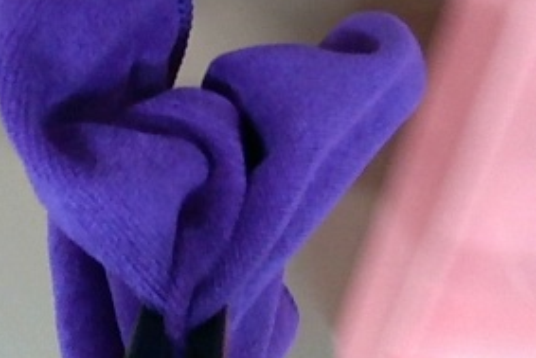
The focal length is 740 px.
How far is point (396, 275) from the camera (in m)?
0.395
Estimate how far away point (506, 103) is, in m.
0.415
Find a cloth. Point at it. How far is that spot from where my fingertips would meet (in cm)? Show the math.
Where the fingertips would meet: at (187, 343), depth ≈ 16.4 cm
Cloth: at (182, 196), depth ≈ 18.9 cm
Ahead = object depth − fingertip depth = 18.9 − 16.4 = 2.5 cm
Right of the fingertips ≈ -0.3 cm
Down from the fingertips ≈ -2.9 cm
Total distance = √(ahead² + right² + down²) = √(2.5² + (-0.3)² + (-2.9)²) = 3.8 cm
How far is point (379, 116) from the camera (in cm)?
22.6
